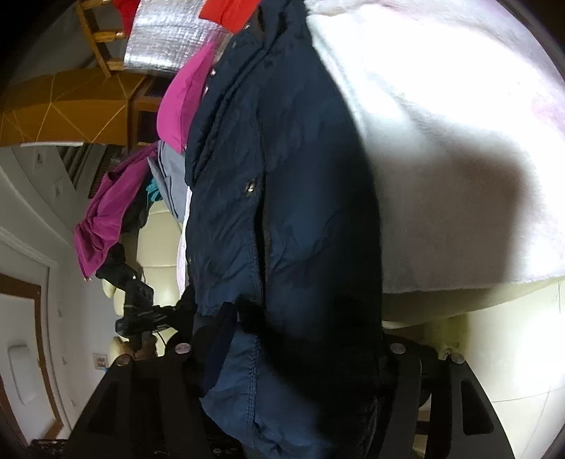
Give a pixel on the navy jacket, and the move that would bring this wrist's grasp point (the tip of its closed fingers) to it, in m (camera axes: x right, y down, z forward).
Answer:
(282, 219), offset (-0.003, -0.053, -0.004)

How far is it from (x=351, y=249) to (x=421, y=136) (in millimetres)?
64

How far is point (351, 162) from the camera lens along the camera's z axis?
0.099 m

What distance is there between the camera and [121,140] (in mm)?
920

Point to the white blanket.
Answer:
[441, 159]

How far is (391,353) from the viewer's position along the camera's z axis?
75 millimetres

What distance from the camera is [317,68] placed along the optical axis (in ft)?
0.379

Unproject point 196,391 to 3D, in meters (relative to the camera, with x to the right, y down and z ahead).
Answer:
(-0.034, 0.055, 0.064)

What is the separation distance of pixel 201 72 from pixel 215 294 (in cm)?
72.6

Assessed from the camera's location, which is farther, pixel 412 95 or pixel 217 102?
pixel 217 102

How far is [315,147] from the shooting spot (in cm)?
11.2

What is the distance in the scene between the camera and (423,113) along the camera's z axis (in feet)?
0.223

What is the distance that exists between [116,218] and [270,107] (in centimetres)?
95.5

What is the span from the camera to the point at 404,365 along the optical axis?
0.064 meters

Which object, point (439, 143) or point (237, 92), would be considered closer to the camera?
point (439, 143)

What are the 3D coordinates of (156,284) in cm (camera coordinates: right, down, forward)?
(-55.5, 15.7, 79.9)

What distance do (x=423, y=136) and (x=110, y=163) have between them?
5.261 m

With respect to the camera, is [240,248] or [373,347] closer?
[373,347]

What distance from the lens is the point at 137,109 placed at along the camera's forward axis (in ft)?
2.489
